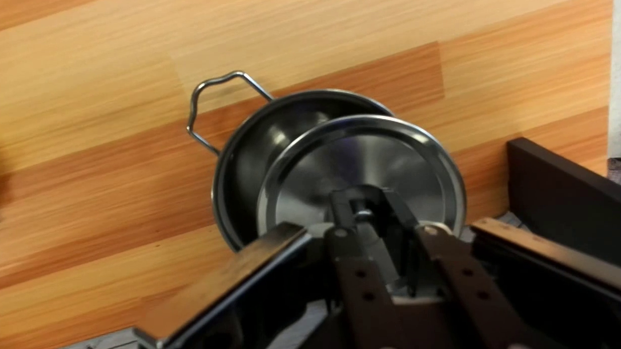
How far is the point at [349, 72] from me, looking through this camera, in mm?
Approximately 183 mm.
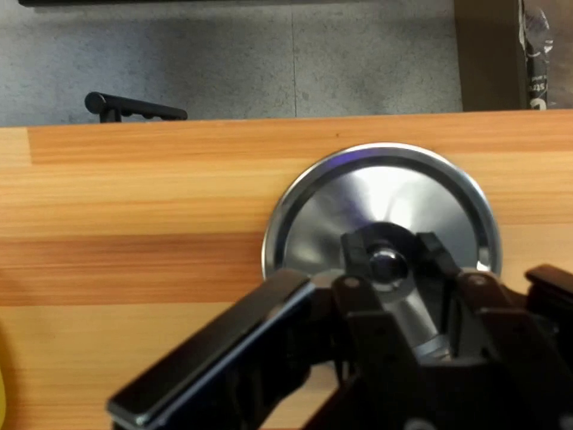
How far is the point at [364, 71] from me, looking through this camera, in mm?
Approximately 731 mm.
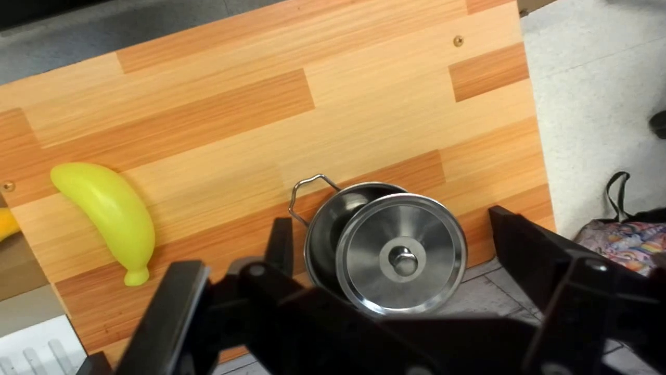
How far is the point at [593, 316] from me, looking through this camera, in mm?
Approximately 89 mm.
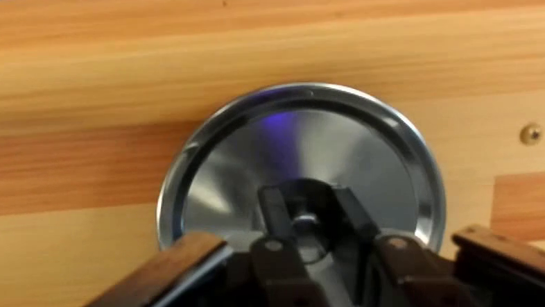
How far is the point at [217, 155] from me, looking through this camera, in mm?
Approximately 171 mm.
